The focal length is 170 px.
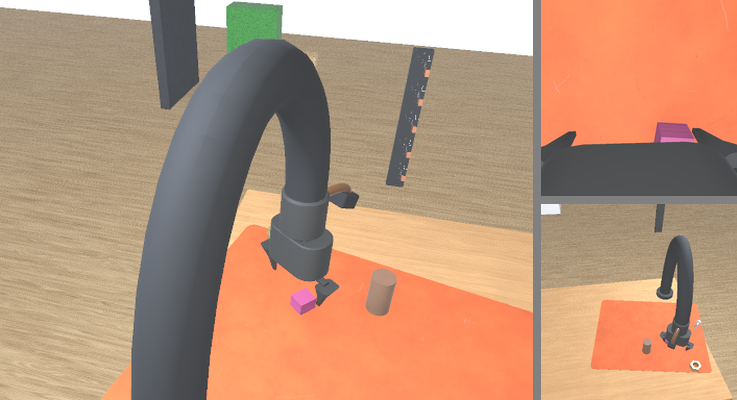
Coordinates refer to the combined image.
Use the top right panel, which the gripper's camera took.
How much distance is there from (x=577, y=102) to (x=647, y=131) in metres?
0.063

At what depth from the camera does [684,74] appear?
13.0 centimetres

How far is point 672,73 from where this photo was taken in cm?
12.9

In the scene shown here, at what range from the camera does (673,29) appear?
116mm

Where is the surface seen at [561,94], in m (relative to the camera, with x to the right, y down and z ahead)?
(-0.060, -0.003, 0.132)

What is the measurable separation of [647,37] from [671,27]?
1.7cm

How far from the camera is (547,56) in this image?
11.9cm

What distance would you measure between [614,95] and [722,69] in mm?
84

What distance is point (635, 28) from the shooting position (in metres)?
0.114

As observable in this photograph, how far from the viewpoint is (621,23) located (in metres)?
0.113

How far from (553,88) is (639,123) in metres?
0.074

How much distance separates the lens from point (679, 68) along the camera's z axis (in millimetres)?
128

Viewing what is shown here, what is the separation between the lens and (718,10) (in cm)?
11.2

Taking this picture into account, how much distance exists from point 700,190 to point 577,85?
0.106 m

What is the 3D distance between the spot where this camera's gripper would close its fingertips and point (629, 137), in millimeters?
16

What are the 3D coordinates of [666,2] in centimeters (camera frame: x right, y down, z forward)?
(1.8, -6.0, 10.9)

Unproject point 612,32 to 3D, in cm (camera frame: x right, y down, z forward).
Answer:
(-1.8, -4.4, 11.5)

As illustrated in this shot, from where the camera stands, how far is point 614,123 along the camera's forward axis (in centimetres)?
14.6

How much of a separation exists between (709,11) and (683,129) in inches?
3.43
